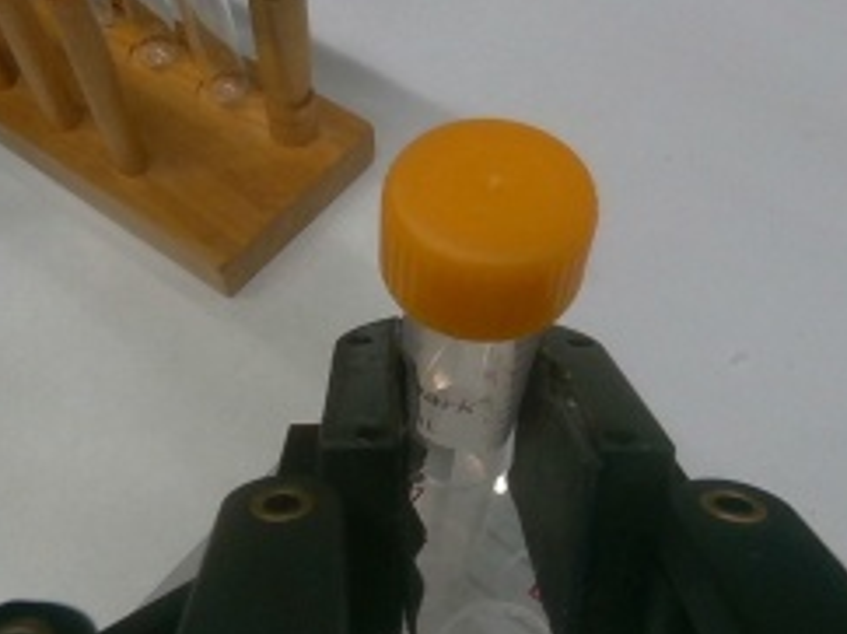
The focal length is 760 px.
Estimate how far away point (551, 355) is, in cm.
8.9
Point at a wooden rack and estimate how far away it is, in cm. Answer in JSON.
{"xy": [215, 176], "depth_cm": 21.6}
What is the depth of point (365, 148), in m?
0.229
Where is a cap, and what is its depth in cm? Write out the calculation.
Pixel: (488, 187)
Opposite edges: (490, 120), (490, 338)
Apparent span = 338 - 120 = 218 px
Physical span ≈ 1.8 cm
Depth = focal length * physical span / apparent span = 760 * 1.8 / 218 = 6.3 cm
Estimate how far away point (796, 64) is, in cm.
27.0
